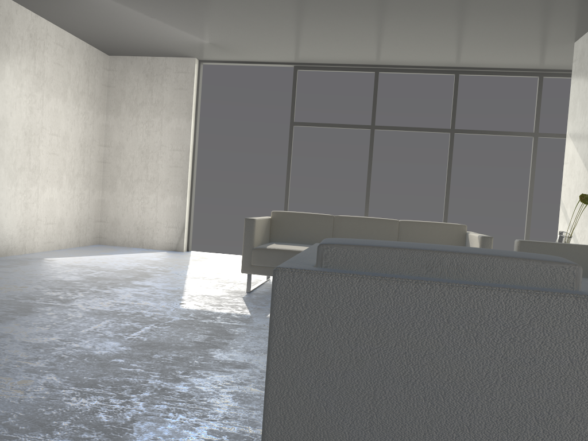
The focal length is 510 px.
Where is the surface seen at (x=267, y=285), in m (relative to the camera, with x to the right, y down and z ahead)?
(-0.23, 0.57, 4.48)

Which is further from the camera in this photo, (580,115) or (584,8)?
(580,115)

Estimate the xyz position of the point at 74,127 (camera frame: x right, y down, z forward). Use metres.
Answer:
(-2.62, -1.11, 6.08)

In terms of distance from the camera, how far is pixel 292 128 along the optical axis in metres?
6.50

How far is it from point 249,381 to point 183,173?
4841 millimetres

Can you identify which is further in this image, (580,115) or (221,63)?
(221,63)

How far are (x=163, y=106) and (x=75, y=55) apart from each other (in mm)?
1165

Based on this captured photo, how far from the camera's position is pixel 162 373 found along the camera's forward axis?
6.87ft

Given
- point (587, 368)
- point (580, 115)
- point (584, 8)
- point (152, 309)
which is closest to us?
point (587, 368)

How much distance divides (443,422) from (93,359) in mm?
1654

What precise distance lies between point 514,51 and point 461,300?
16.9ft

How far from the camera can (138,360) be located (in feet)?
7.34

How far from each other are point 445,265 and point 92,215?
622 centimetres

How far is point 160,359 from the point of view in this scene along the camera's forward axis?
227 cm

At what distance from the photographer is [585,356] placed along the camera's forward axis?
1.02 m

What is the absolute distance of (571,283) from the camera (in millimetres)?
1085

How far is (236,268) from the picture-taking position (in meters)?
5.41

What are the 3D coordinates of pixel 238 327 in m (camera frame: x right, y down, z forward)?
(-0.32, 0.62, 2.94)

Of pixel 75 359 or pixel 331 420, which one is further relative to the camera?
pixel 75 359

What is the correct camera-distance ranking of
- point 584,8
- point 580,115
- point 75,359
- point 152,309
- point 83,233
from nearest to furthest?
point 75,359 → point 152,309 → point 584,8 → point 580,115 → point 83,233

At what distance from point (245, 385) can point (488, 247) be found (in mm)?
2388

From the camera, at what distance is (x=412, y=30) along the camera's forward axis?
4989 mm

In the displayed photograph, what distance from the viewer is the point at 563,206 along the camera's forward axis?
196 inches
